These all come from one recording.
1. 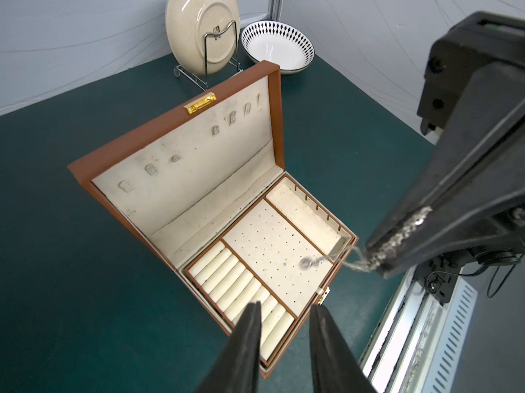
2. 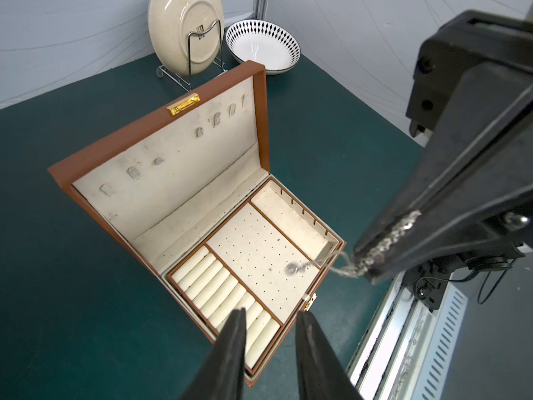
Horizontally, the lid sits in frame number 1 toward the left.
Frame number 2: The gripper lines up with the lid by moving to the left.
